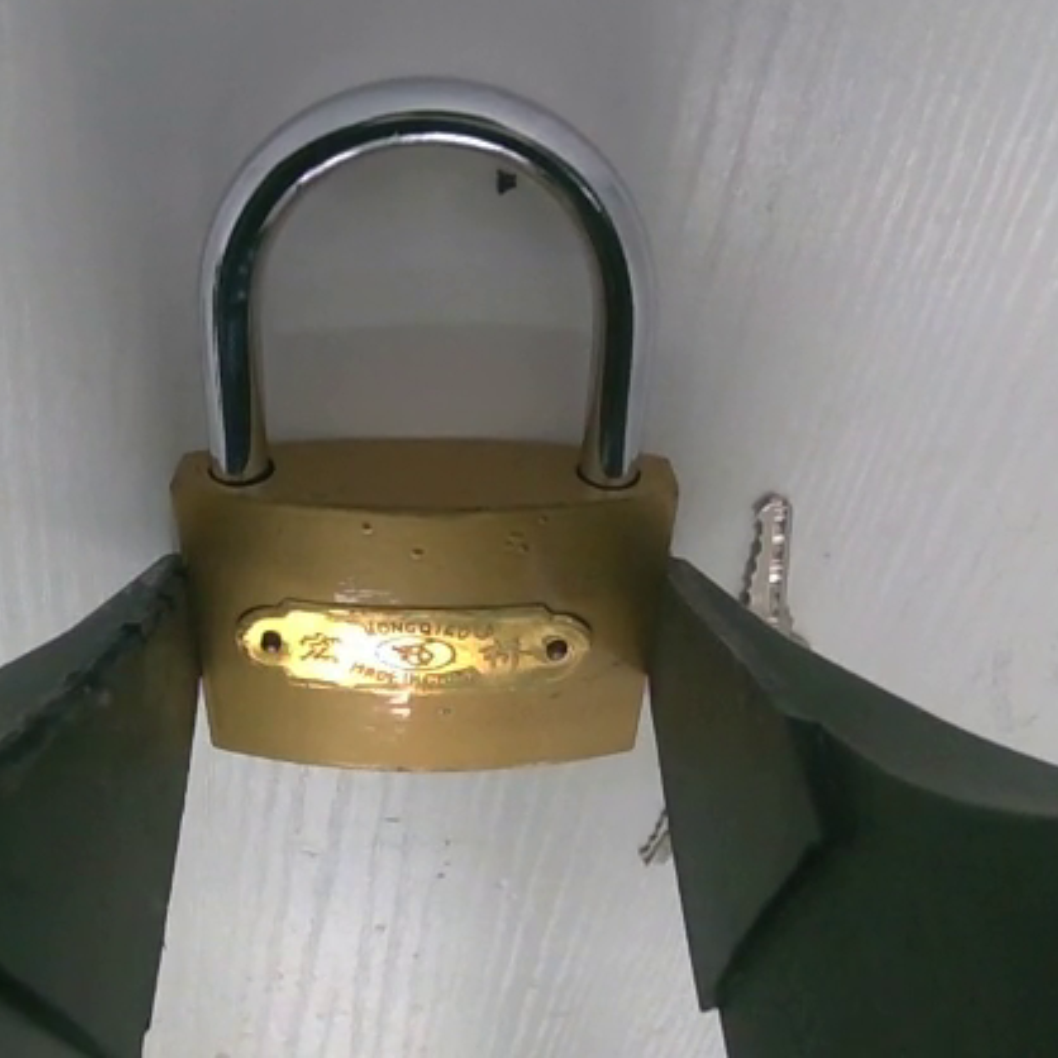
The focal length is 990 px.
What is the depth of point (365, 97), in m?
0.110
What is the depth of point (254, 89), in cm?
11.2
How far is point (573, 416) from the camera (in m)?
0.136
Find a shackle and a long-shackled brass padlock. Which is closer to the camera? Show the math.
Shackle: at (388, 115), depth: about 10.9 cm
Long-shackled brass padlock: at (421, 603), depth: about 13.1 cm
Depths: 10.9 < 13.1
Closer to the camera: shackle
